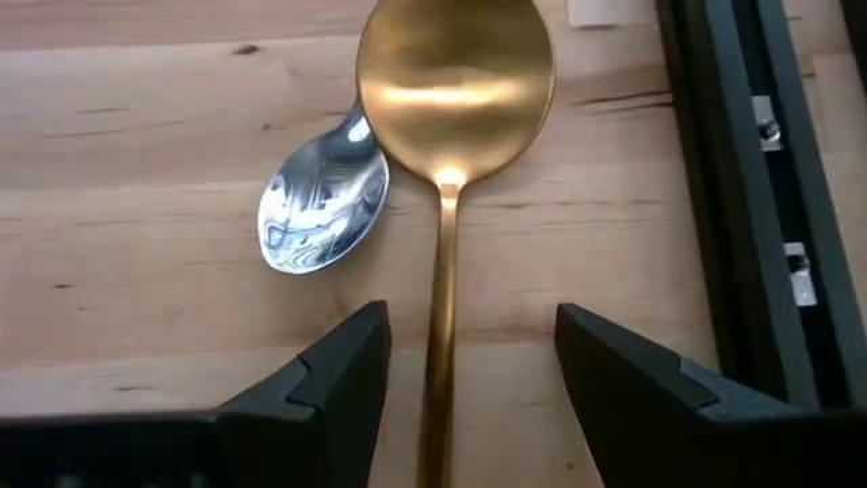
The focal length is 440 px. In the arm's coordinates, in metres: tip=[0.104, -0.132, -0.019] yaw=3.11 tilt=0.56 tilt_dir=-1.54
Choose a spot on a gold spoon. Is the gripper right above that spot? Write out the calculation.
Gold spoon: pixel (455, 54)
Going straight down, the gripper lands at: (484, 317)
Gap right in the picture ≈ -0.007 m
Gap up in the picture ≈ 0.065 m
Picture right, in the arm's axes = (cos(yaw), sin(yaw)) = (cos(3.11), sin(3.11)) = (-1.000, 0.032)
Picture up, in the arm's axes = (-sin(yaw), cos(yaw)) = (-0.032, -1.000)
Move = gap right · picture right + gap up · picture up = -0.007 · (-1.000, 0.032) + 0.065 · (-0.032, -1.000) = (0.005, -0.065) m
Target = tip + move = (0.104, -0.132) + (0.005, -0.065) = (0.109, -0.197) m
Distance to move = √(0.005² + (-0.065)²) = 0.065 m
Lined up (within 0.02 m)? 0.065 ≥ 0.02, so no
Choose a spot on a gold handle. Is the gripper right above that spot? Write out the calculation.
Gold handle: pixel (435, 449)
Going straight down, the gripper lands at: (484, 317)
Gap right in the picture ≈ -0.012 m
Gap up in the picture ≈ -0.030 m
Picture right, in the arm's axes = (cos(yaw), sin(yaw)) = (cos(3.11), sin(3.11)) = (-1.000, 0.032)
Picture up, in the arm's axes = (-sin(yaw), cos(yaw)) = (-0.032, -1.000)
Move = gap right · picture right + gap up · picture up = -0.012 · (-1.000, 0.032) + (-0.030) · (-0.032, -1.000) = (0.013, 0.030) m
Target = tip + move = (0.104, -0.132) + (0.013, 0.030) = (0.117, -0.102) m
Distance to move = √(0.013² + 0.030²) = 0.033 m
Lined up (within 0.02 m)? 0.033 ≥ 0.02, so no
